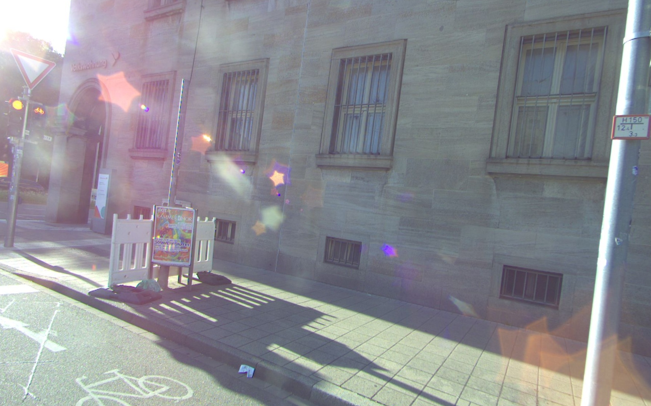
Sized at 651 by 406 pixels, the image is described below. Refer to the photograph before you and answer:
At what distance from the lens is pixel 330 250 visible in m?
8.04

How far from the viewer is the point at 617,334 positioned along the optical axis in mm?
3133

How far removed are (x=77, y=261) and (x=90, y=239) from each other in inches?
123

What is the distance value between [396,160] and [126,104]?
9.14m

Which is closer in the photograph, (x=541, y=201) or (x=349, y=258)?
(x=541, y=201)

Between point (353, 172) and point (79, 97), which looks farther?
point (79, 97)

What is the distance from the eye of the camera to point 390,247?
7.12 m

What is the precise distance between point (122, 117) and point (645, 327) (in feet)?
43.8

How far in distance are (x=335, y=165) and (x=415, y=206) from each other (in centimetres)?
184

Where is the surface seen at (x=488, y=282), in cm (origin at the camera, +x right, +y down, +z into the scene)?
(268, 127, 623)

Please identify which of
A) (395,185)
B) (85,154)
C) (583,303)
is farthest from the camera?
(85,154)

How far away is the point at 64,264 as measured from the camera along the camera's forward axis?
719 cm

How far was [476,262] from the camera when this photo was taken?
6.39 m

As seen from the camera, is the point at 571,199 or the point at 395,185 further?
the point at 395,185

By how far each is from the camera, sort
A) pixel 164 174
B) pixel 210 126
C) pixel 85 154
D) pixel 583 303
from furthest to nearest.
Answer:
pixel 85 154 > pixel 164 174 > pixel 210 126 > pixel 583 303

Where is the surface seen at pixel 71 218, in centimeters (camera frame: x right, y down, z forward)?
(-948, 56, 1382)

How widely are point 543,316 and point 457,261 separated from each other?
146 centimetres

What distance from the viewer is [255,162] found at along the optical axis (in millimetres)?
8941

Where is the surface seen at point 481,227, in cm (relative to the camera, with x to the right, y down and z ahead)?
(260, 40, 637)

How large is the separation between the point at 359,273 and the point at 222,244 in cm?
375

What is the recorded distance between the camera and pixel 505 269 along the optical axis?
20.3ft

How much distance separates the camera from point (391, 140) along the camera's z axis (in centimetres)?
727

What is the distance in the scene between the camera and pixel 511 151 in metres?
6.47
